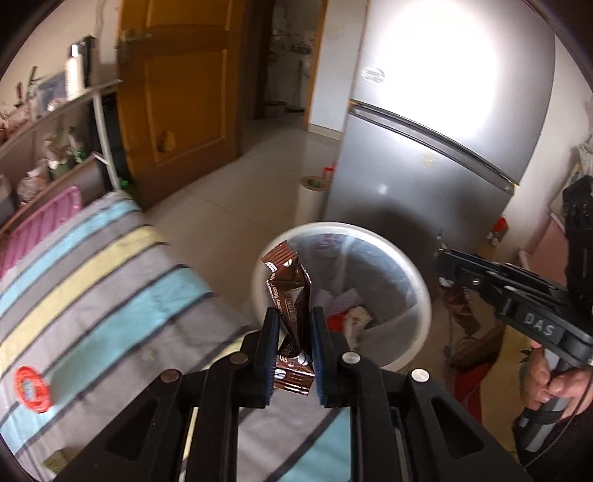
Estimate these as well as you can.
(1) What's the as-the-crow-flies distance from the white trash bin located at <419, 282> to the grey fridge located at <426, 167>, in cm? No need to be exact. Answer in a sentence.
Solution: A straight line from the white trash bin located at <419, 282> to the grey fridge located at <426, 167> would be 32 centimetres long.
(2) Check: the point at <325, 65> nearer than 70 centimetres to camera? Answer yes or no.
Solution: No
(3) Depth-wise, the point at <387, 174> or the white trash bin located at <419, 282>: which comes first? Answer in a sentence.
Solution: Out of the point at <387, 174> and the white trash bin located at <419, 282>, closest to the camera is the white trash bin located at <419, 282>.
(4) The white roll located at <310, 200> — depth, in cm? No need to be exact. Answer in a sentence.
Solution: The camera sees the white roll located at <310, 200> at a depth of 89 centimetres.
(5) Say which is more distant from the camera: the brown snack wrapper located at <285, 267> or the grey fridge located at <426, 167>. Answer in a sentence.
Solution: Of the pair the brown snack wrapper located at <285, 267> and the grey fridge located at <426, 167>, the one farther out is the grey fridge.
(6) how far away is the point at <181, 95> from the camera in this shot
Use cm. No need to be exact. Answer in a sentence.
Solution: Along the camera's viewing axis, the point at <181, 95> is 86 centimetres out.
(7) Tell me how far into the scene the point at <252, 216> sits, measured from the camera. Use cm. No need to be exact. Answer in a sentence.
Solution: Seen from the camera, the point at <252, 216> lies at a depth of 111 centimetres.
